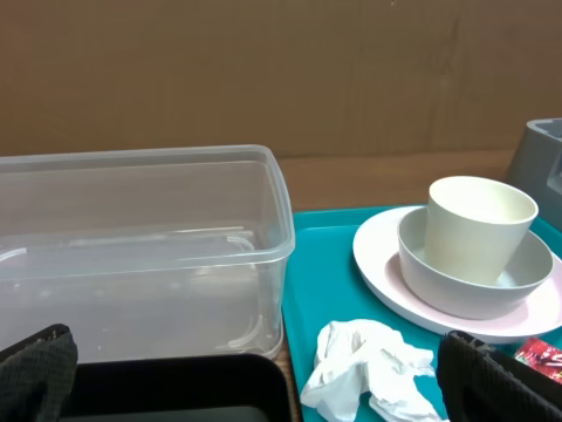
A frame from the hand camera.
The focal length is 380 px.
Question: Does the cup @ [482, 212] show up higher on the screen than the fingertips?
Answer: Yes.

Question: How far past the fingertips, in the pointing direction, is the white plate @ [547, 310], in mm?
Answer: The white plate @ [547, 310]: 167 mm.

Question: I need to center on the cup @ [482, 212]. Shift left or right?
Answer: Right, that's it.

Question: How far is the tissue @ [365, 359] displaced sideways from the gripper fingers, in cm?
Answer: It comes to 6.5 cm to the right.

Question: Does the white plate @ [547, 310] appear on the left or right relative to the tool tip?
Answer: Going by the photo, right.

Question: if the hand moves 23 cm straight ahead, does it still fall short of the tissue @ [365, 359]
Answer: No.

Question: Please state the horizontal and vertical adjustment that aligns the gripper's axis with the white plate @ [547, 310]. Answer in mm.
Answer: Move 232 mm to the right and 131 mm down.

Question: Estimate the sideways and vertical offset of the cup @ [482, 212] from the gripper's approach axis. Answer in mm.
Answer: In the gripper's frame, pointing the fingers straight at the cup @ [482, 212] calls for a shift of 178 mm to the right and 60 mm down.

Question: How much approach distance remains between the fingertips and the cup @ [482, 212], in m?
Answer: Something like 0.199 m.

